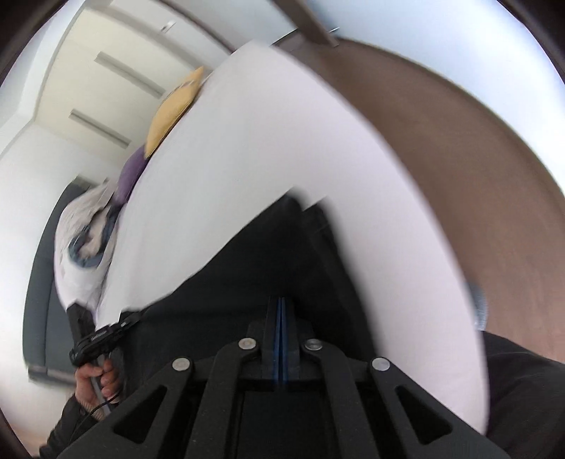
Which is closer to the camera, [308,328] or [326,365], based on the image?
[326,365]

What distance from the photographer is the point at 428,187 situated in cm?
67.5

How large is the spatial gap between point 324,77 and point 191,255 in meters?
1.68

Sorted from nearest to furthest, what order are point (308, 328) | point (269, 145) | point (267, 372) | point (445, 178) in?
point (267, 372)
point (308, 328)
point (269, 145)
point (445, 178)

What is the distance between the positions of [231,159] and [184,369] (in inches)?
9.52

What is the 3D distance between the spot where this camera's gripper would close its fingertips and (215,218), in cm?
13.0

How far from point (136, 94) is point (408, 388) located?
2.44 m

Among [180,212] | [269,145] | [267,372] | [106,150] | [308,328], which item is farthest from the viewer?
[106,150]

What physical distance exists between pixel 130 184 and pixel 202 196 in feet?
3.20

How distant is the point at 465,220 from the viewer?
0.56m

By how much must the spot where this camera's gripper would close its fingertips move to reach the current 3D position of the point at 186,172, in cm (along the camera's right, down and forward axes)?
(-17.3, -15.7, 21.9)

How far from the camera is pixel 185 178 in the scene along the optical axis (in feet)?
1.13

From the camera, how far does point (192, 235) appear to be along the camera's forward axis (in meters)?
0.24

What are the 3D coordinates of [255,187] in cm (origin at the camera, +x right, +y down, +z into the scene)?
(-2.5, -4.9, 19.6)

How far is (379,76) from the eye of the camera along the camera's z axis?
38.38 inches

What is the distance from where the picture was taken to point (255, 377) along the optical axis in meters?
0.06

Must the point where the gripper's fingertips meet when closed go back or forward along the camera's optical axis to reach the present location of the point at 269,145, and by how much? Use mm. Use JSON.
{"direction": "forward", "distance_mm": 81}

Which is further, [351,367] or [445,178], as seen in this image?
[445,178]

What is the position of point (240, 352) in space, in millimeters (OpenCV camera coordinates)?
(-16, 42, 72)

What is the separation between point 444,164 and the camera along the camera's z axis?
25.74 inches

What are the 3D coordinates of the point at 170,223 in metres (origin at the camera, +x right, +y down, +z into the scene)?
(-0.179, -0.026, 0.311)

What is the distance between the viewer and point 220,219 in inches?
8.36

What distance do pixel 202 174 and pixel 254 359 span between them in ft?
0.93

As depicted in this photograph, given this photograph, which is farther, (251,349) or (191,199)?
(191,199)

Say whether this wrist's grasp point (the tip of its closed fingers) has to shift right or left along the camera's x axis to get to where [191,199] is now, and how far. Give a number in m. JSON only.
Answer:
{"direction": "left", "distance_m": 0.131}

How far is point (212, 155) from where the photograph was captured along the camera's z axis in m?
0.30

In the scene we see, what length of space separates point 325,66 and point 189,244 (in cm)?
185.8
